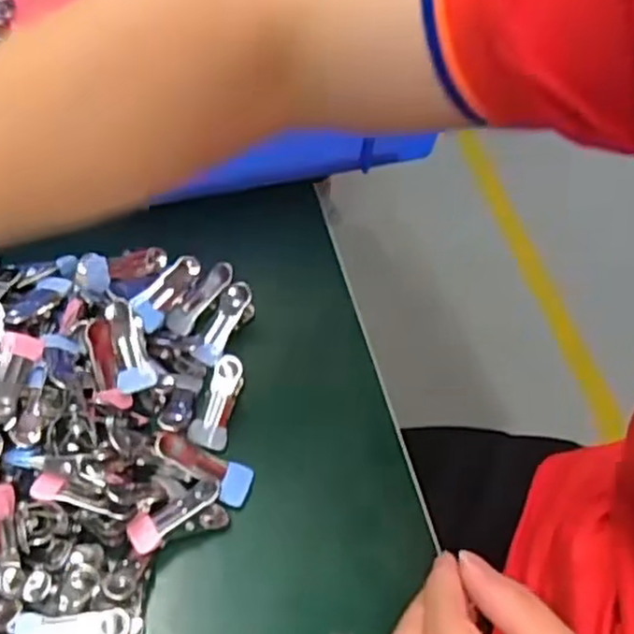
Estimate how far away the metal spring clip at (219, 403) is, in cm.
41.7
